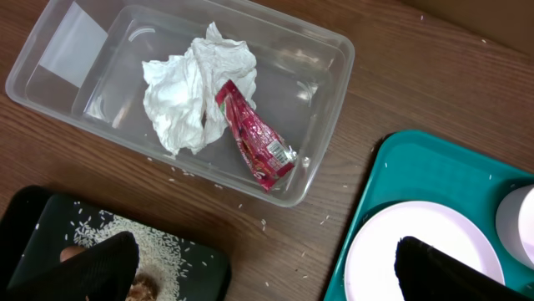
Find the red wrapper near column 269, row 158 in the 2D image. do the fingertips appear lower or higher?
Lower
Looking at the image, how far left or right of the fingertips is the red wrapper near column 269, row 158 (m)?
Right by 0.002 metres
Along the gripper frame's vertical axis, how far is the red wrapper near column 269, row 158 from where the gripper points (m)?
Down by 0.087 metres
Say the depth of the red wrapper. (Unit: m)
0.343 metres
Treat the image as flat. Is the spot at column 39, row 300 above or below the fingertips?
Below
